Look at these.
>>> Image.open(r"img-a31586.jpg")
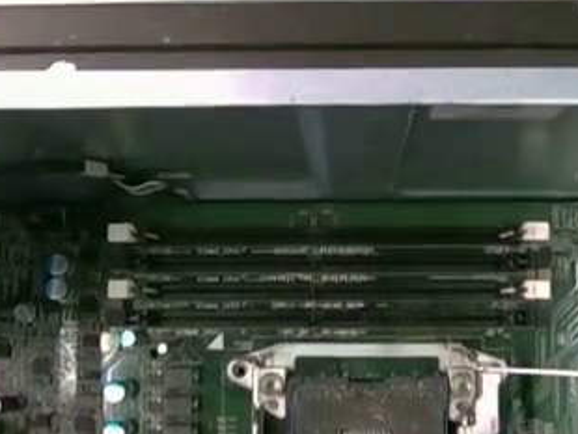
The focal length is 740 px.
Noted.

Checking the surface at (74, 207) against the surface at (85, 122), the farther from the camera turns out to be the surface at (74, 207).
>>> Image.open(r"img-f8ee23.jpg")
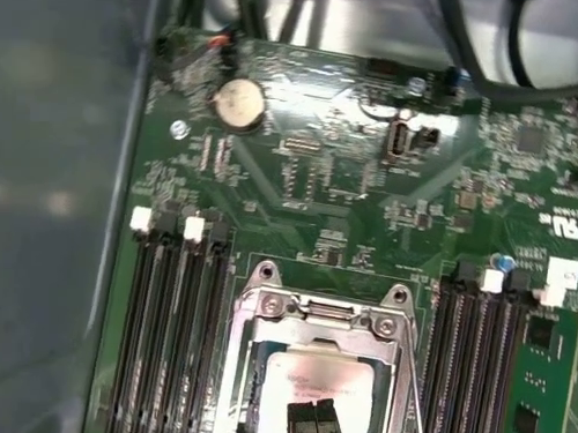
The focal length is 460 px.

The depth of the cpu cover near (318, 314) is 7.2 inches.
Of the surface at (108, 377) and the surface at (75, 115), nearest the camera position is the surface at (75, 115).
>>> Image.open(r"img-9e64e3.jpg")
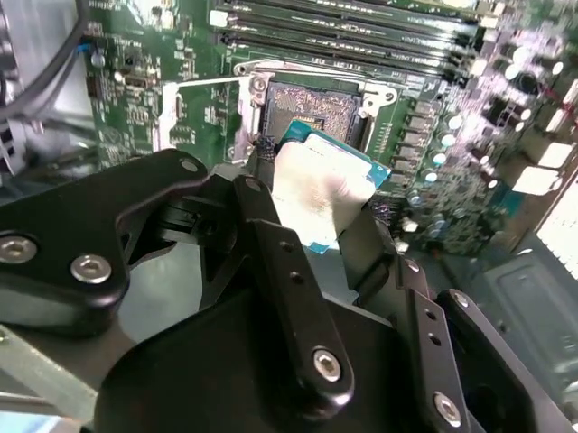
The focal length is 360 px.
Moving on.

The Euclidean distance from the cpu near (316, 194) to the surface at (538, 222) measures 7.2 inches.
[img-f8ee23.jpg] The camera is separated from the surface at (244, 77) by 7.6 inches.
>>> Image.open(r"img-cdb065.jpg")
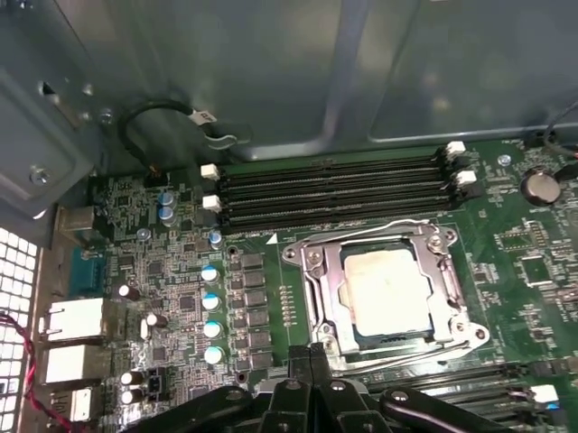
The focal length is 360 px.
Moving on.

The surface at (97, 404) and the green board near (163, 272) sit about 2.7 inches from each other.
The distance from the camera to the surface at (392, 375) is 7.0 inches.
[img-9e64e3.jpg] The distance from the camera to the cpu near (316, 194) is 5.8 inches.
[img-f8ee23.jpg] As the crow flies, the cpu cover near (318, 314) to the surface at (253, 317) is 1.0 inches.
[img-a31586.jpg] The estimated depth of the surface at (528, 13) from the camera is 5.1 inches.
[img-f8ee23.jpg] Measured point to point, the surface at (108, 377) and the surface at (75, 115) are 4.1 inches apart.
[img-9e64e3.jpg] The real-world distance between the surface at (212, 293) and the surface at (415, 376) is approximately 2.2 inches.
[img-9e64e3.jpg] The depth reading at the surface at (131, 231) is 3.3 inches.
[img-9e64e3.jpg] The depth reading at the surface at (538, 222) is 9.4 inches.
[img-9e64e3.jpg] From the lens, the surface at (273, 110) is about 9.0 inches away.
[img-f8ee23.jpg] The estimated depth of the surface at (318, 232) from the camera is 7.5 inches.
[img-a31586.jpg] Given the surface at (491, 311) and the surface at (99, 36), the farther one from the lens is the surface at (491, 311).
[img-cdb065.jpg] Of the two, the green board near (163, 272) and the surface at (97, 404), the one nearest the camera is the surface at (97, 404).
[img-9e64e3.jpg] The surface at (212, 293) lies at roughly 3.9 inches from the camera.
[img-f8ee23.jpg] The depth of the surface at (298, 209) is 7.5 inches.
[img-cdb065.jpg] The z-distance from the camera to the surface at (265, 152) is 8.8 inches.
